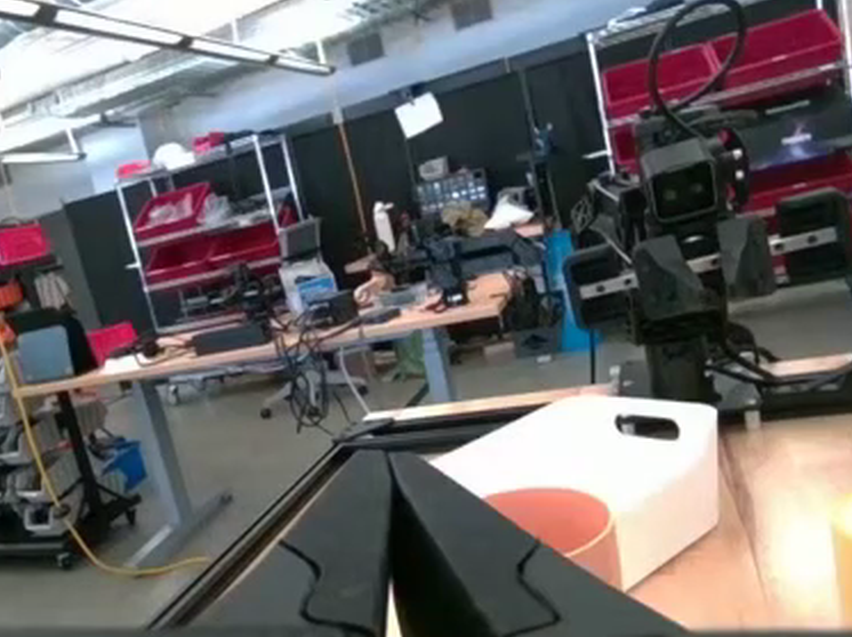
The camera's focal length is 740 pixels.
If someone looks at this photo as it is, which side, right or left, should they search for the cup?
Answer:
right
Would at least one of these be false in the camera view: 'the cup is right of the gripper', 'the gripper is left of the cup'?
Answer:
no
